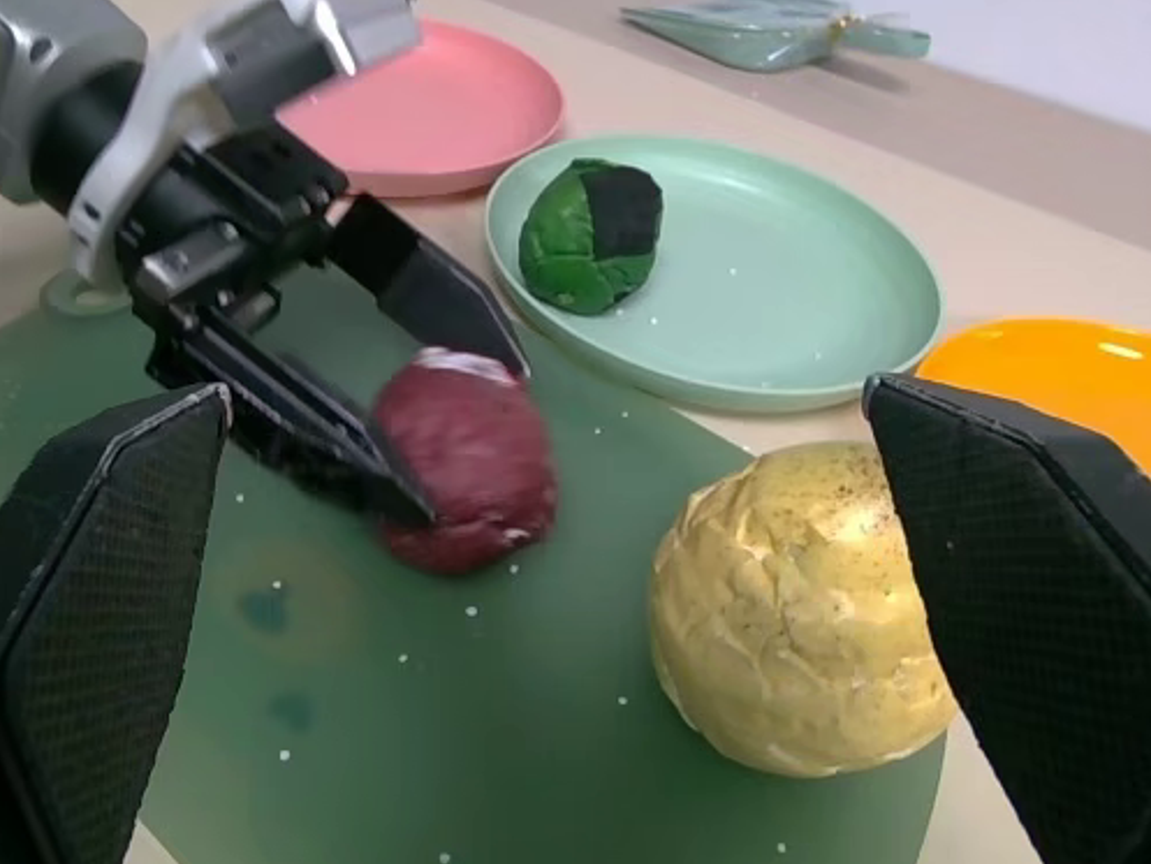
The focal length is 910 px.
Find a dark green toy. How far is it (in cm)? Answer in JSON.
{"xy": [589, 235], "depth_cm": 34.4}
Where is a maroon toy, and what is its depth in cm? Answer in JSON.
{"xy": [466, 462], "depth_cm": 24.0}
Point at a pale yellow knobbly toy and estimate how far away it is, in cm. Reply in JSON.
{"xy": [802, 598], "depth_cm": 18.8}
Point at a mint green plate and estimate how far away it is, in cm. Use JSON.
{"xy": [816, 286], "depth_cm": 39.9}
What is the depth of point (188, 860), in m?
0.199
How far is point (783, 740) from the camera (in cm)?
19.8
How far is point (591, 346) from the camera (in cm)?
32.7
